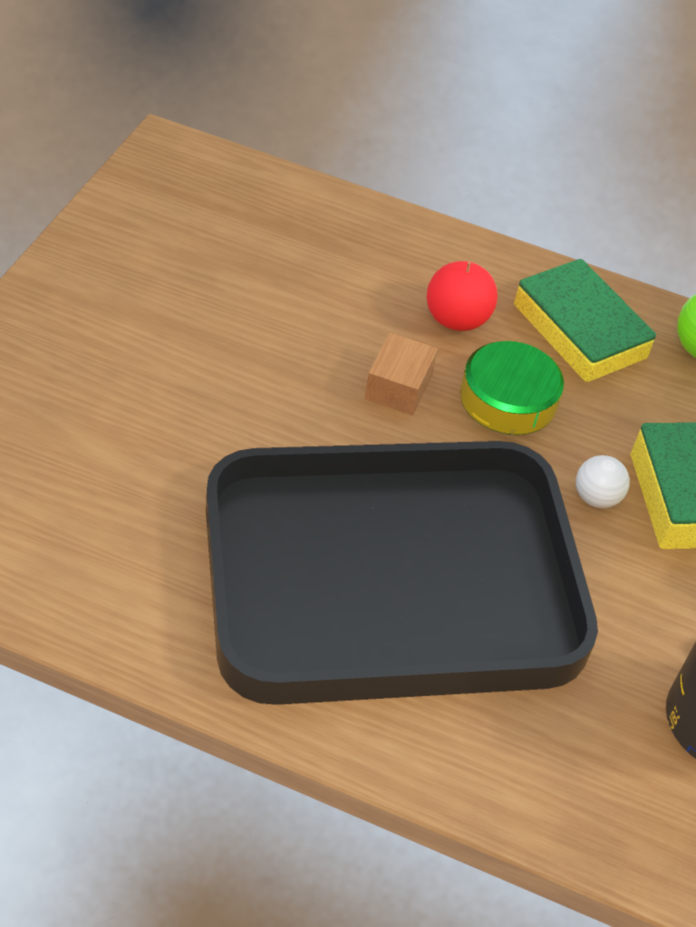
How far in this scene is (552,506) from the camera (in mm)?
1088

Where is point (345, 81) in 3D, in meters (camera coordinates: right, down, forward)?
(-0.004, -0.752, 2.709)

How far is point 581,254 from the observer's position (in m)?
2.442

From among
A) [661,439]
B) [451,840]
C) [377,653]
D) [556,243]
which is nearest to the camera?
[451,840]

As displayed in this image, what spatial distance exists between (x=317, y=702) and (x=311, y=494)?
188mm

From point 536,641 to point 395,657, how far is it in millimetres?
108

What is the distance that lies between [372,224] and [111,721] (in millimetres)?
776

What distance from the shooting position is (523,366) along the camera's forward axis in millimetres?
1171

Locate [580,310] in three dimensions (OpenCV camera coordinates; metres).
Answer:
(0.208, -0.136, 1.230)

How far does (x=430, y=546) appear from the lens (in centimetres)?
107.7

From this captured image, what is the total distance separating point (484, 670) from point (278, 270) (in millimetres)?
467

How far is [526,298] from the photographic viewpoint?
124.7cm

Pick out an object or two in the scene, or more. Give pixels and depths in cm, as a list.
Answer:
- sponge (584,320): 122.3 cm
- tray (393,572): 105.7 cm

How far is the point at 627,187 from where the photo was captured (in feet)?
8.467

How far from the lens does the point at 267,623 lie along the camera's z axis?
101.5 centimetres

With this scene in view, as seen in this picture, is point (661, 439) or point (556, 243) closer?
point (661, 439)

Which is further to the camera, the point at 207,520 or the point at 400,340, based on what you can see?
the point at 400,340

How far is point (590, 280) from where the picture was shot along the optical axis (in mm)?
1259
